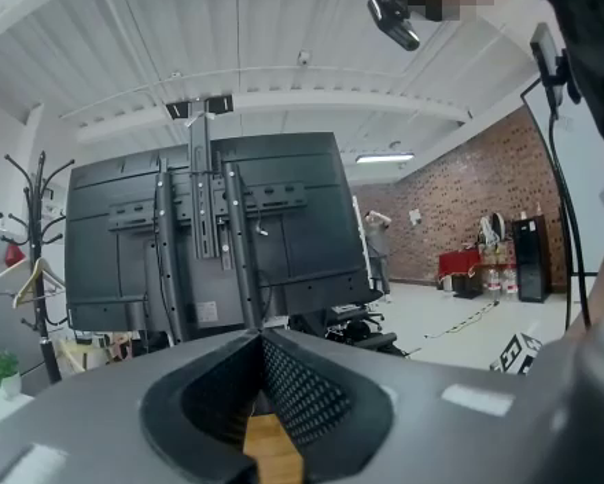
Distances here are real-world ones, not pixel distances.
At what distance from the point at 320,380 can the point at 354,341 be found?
1282 mm

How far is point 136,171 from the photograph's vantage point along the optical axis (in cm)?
57.8

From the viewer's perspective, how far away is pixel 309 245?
70.5 cm

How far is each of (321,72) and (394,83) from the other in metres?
0.95

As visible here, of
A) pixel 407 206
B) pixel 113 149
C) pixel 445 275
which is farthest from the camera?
pixel 407 206

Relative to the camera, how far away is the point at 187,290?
0.56 m

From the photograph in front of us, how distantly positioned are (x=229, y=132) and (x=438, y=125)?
3.34 metres

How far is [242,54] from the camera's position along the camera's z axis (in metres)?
1.31

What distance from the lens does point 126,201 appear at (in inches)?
19.64

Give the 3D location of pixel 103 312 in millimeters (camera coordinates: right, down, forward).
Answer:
(-646, 251, 483)

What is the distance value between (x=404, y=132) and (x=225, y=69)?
9.517ft

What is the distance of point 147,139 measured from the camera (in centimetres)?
190.6

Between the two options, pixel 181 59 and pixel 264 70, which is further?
pixel 264 70

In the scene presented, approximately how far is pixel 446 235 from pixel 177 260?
171.47 inches

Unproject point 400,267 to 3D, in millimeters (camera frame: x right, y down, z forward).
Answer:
(2196, 570, 4529)

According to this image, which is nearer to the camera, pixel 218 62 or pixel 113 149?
pixel 218 62

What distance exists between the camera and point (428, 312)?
2.77 metres

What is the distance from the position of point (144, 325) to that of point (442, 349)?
2.44 m

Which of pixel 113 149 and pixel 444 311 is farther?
pixel 444 311

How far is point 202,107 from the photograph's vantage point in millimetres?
579

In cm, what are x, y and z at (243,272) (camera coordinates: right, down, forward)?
(-15.1, 8.2, 52.4)

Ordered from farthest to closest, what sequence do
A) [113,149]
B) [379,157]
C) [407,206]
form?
[407,206] > [379,157] > [113,149]

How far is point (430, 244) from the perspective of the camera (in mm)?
3912
